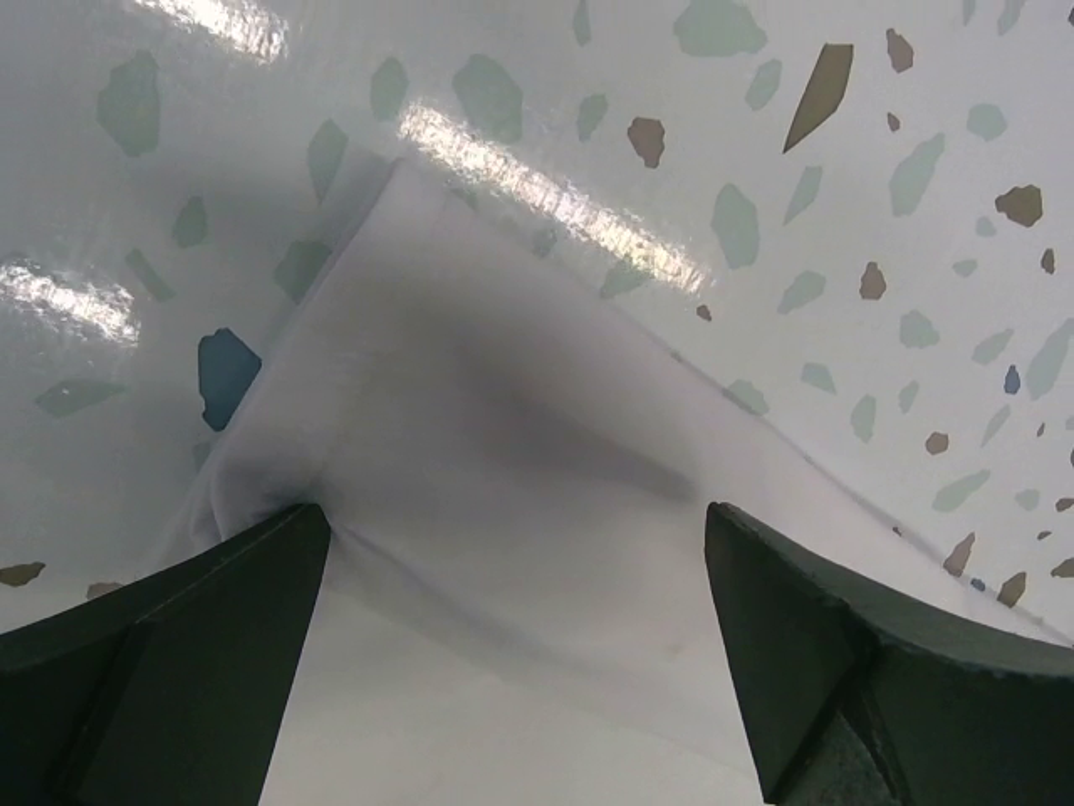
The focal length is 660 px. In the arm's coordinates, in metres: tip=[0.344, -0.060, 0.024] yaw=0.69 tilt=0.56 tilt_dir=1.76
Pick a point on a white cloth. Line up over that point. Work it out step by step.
White cloth: at (512, 460)
Where the gripper would land: (497, 488)
Gap right in the image ≈ 0.004 m
Gap up in the image ≈ 0.007 m
Image right, in the arm's axes = (cos(yaw), sin(yaw)) = (cos(0.69), sin(0.69)) = (0.771, 0.637)
Image up, in the arm's axes = (-sin(yaw), cos(yaw)) = (-0.637, 0.771)
Move = gap right × image right + gap up × image up = 0.004 × (0.771, 0.637) + 0.007 × (-0.637, 0.771) = (-0.001, 0.008) m
New position = tip + move = (0.344, -0.060) + (-0.001, 0.008) = (0.343, -0.052) m
Distance to move = √((-0.001)² + 0.008²) = 0.008 m
Lined up already (within 0.02 m)? 0.008 < 0.02, so yes
